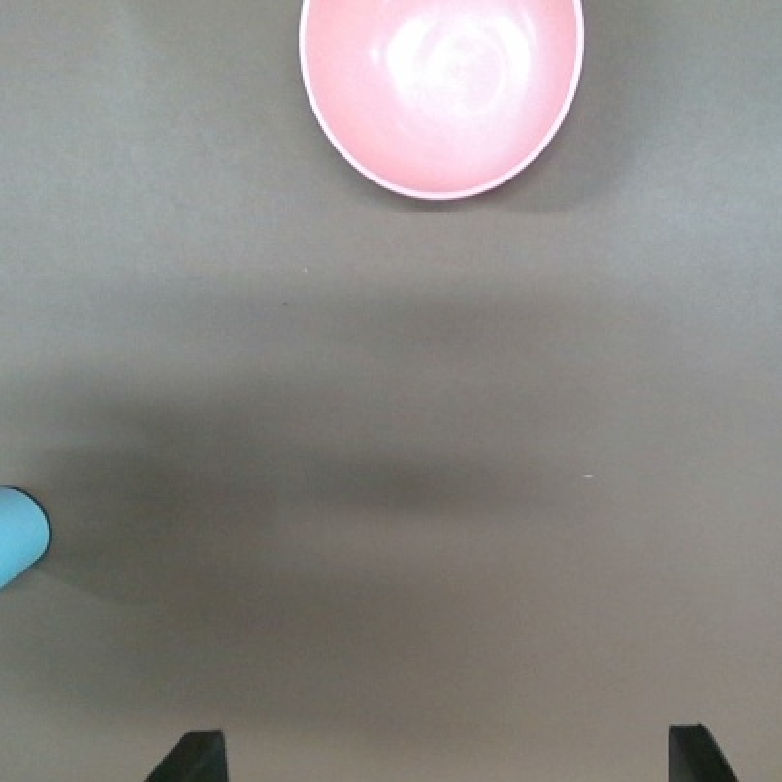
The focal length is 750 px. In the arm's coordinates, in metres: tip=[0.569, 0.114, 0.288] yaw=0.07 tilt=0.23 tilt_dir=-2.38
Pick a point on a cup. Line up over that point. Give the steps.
Cup: pixel (2, 536)
Spot straight below the gripper: (566, 436)
Gap right in the image ≈ -0.349 m
Gap up in the image ≈ -0.064 m
Image right, in the arm's axes = (cos(yaw), sin(yaw)) = (cos(0.07), sin(0.07)) = (0.998, 0.070)
Image up, in the arm's axes = (-sin(yaw), cos(yaw)) = (-0.070, 0.998)
Move = gap right * image right + gap up * image up = -0.349 * (0.998, 0.070) + (-0.064) * (-0.070, 0.998) = (-0.344, -0.088) m
New position = tip + move = (0.569, 0.114) + (-0.344, -0.088) = (0.225, 0.026) m
Length of the move = sqrt((-0.344)^2 + (-0.088)^2) = 0.355 m
Lined up before the move (within 0.02 m)? 0.355 >= 0.02, so no
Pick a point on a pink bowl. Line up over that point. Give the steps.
Pink bowl: pixel (439, 92)
Spot straight below the gripper: (566, 436)
Gap right in the image ≈ -0.067 m
Gap up in the image ≈ 0.185 m
Image right, in the arm's axes = (cos(yaw), sin(yaw)) = (cos(0.07), sin(0.07)) = (0.998, 0.070)
Image up, in the arm's axes = (-sin(yaw), cos(yaw)) = (-0.070, 0.998)
Move = gap right * image right + gap up * image up = -0.067 * (0.998, 0.070) + 0.185 * (-0.070, 0.998) = (-0.080, 0.180) m
New position = tip + move = (0.569, 0.114) + (-0.080, 0.180) = (0.489, 0.294) m
Length of the move = sqrt((-0.080)^2 + 0.180^2) = 0.197 m
Lined up before the move (within 0.02 m)? 0.197 >= 0.02, so no
